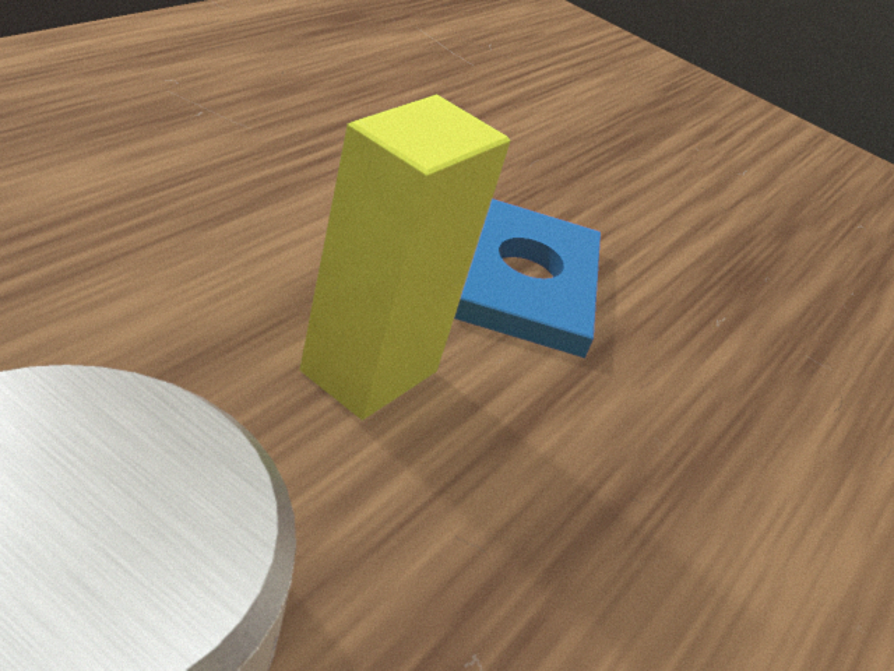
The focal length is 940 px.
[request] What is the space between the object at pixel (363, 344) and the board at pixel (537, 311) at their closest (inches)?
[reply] 0.9
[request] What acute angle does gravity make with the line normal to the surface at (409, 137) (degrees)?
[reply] 0
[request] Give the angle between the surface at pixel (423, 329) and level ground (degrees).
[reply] 90
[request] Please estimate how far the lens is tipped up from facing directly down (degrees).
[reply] 52
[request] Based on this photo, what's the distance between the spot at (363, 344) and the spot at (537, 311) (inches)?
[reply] 3.0
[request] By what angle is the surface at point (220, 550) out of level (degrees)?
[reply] 0
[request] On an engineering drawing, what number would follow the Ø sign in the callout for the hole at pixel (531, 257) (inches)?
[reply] 0.9
